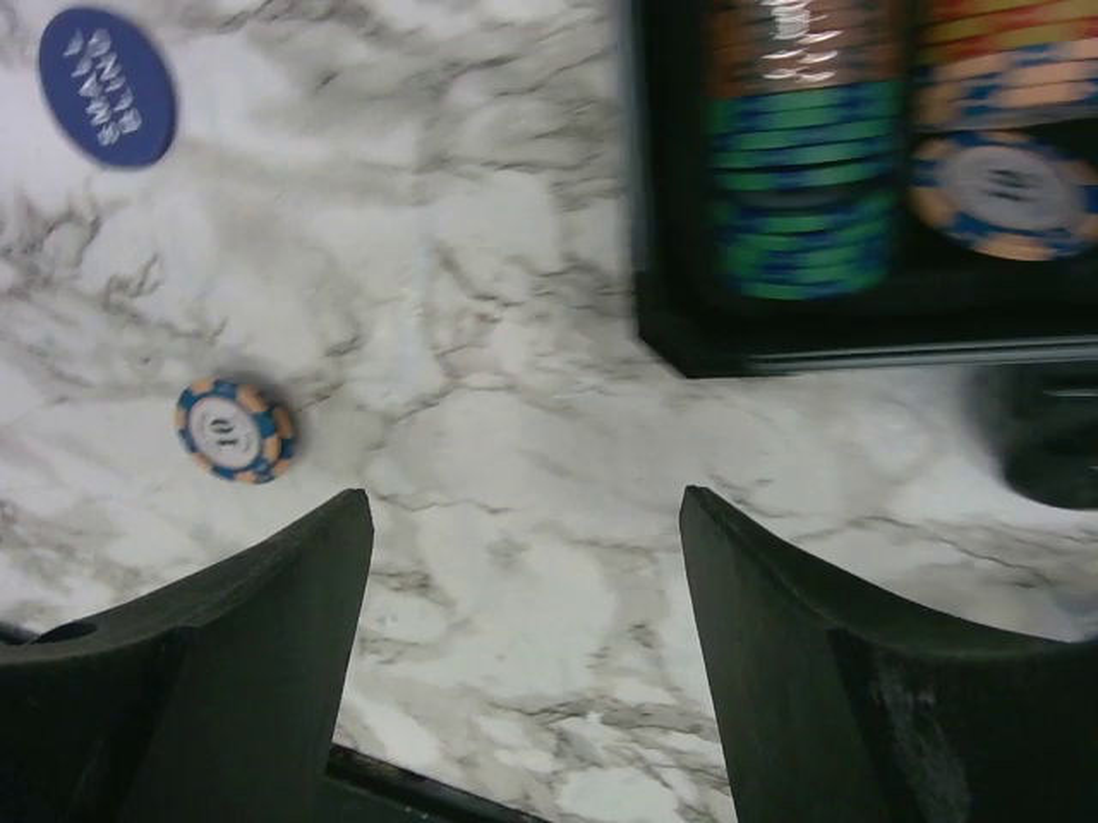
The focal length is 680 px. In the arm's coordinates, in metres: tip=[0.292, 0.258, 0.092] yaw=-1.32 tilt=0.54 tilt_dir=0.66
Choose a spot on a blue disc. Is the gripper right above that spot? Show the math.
Blue disc: pixel (105, 76)
Spot straight below the gripper: (590, 388)
Gap right in the picture ~ -0.156 m
Gap up in the picture ~ 0.097 m
Picture right, in the arm's axes = (cos(yaw), sin(yaw)) = (cos(-1.32), sin(-1.32)) = (0.248, -0.969)
Picture up, in the arm's axes = (-sin(yaw), cos(yaw)) = (0.969, 0.248)
Move = gap right * picture right + gap up * picture up = -0.156 * (0.248, -0.969) + 0.097 * (0.969, 0.248) = (0.055, 0.175) m
New position = tip + move = (0.292, 0.258) + (0.055, 0.175) = (0.347, 0.433) m
Distance to move = sqrt(0.055**2 + 0.175**2) = 0.183 m
Lined up (within 0.02 m)? 0.183 >= 0.02, so no
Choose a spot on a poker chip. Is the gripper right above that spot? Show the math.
Poker chip: pixel (237, 436)
Spot straight below the gripper: (590, 388)
Gap right in the picture ~ -0.124 m
Gap up in the picture ~ -0.021 m
Picture right, in the arm's axes = (cos(yaw), sin(yaw)) = (cos(-1.32), sin(-1.32)) = (0.248, -0.969)
Picture up, in the arm's axes = (-sin(yaw), cos(yaw)) = (0.969, 0.248)
Move = gap right * picture right + gap up * picture up = -0.124 * (0.248, -0.969) + (-0.021) * (0.969, 0.248) = (-0.051, 0.115) m
New position = tip + move = (0.292, 0.258) + (-0.051, 0.115) = (0.241, 0.373) m
Distance to move = sqrt((-0.051)**2 + 0.115**2) = 0.126 m
Lined up (within 0.02 m)? 0.126 >= 0.02, so no
